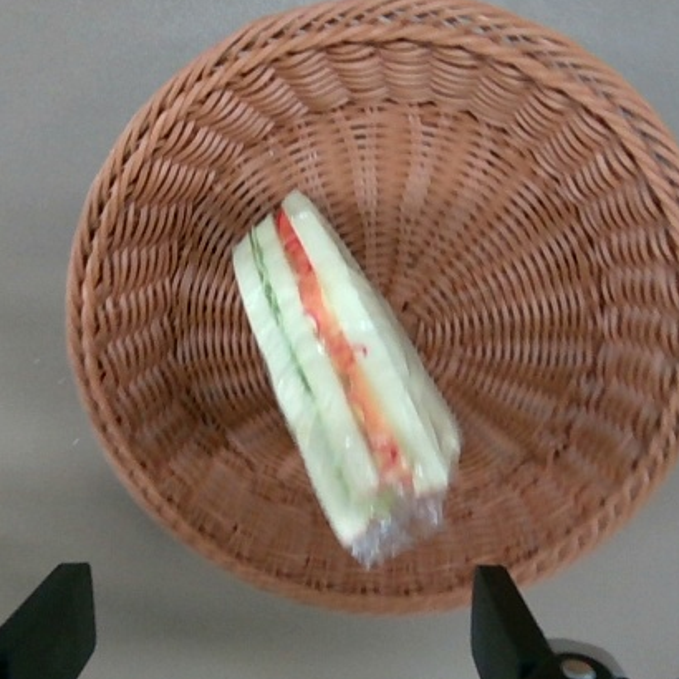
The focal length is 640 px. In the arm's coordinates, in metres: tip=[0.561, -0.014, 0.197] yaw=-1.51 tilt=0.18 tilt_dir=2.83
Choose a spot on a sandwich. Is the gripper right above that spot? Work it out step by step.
Sandwich: pixel (340, 385)
Where the gripper would land: (318, 425)
Gap right in the image ≈ 0.009 m
Gap up in the image ≈ 0.014 m
Image right, in the arm's axes = (cos(yaw), sin(yaw)) = (cos(-1.51), sin(-1.51)) = (0.061, -0.998)
Image up, in the arm's axes = (-sin(yaw), cos(yaw)) = (0.998, 0.061)
Move = gap right × image right + gap up × image up = 0.009 × (0.061, -0.998) + 0.014 × (0.998, 0.061) = (0.015, -0.008) m
Goal = tip + move = (0.561, -0.014) + (0.015, -0.008) = (0.576, -0.022) m
Length of the move = √(0.015² + (-0.008)²) = 0.017 m
Lined up (within 0.02 m)? 0.017 < 0.02, so yes
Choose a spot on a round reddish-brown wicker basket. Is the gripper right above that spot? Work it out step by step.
Round reddish-brown wicker basket: pixel (547, 161)
Where the gripper would land: (318, 425)
Gap right in the image ≈ 0.099 m
Gap up in the image ≈ 0.095 m
Image right, in the arm's axes = (cos(yaw), sin(yaw)) = (cos(-1.51), sin(-1.51)) = (0.061, -0.998)
Image up, in the arm's axes = (-sin(yaw), cos(yaw)) = (0.998, 0.061)
Move = gap right × image right + gap up × image up = 0.099 × (0.061, -0.998) + 0.095 × (0.998, 0.061) = (0.101, -0.093) m
Goal = tip + move = (0.561, -0.014) + (0.101, -0.093) = (0.662, -0.107) m
Length of the move = √(0.101² + (-0.093)²) = 0.137 m
Lined up (within 0.02 m)? 0.137 ≥ 0.02, so no
